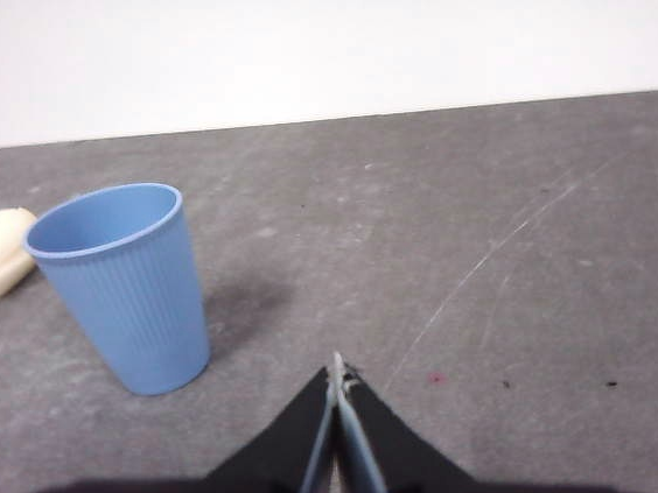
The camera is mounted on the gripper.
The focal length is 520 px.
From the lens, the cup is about 0.250 m away.
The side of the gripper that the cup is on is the left.
